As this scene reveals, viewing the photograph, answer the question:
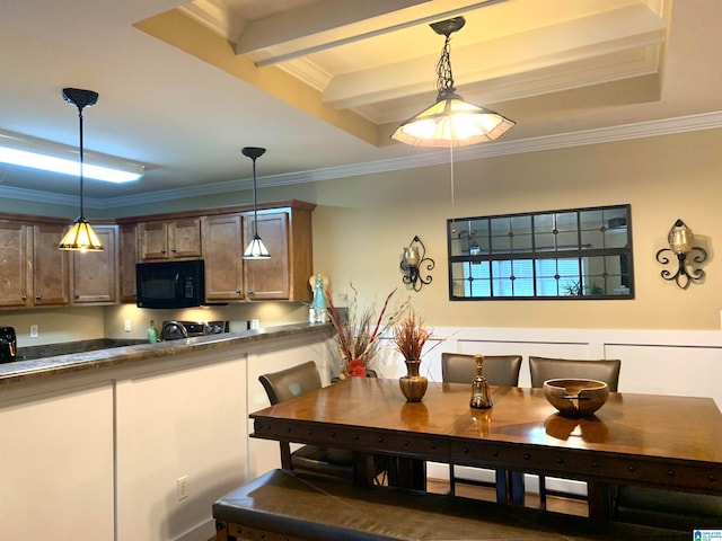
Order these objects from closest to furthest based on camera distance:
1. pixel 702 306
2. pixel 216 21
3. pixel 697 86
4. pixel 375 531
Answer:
pixel 375 531
pixel 216 21
pixel 697 86
pixel 702 306

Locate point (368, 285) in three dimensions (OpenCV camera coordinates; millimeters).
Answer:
(60, 124, 4219)

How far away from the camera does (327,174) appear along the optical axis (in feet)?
14.3

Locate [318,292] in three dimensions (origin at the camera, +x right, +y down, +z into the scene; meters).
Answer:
(-0.35, 0.18, 4.27)

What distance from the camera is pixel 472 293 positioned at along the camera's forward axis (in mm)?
3844

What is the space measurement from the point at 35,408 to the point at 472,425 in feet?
5.84

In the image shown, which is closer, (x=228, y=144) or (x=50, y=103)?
(x=50, y=103)

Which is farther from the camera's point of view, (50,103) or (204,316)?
(204,316)

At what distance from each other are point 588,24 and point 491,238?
1.58m

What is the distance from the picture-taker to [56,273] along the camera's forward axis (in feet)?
15.7

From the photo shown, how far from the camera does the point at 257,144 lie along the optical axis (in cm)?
352

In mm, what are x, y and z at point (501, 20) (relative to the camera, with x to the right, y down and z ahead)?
(704, -1253, 2596)

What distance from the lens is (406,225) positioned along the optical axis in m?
4.06

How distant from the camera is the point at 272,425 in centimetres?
227

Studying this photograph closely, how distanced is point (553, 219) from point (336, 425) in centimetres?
228

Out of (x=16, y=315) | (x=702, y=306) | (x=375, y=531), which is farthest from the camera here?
(x=16, y=315)

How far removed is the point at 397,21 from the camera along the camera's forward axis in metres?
2.49

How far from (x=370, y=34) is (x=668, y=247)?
2301 millimetres

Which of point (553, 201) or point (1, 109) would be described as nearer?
point (1, 109)

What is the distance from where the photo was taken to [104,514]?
240 centimetres

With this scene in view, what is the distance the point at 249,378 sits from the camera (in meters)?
3.33

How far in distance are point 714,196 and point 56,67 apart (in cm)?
361

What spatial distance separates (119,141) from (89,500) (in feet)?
7.15
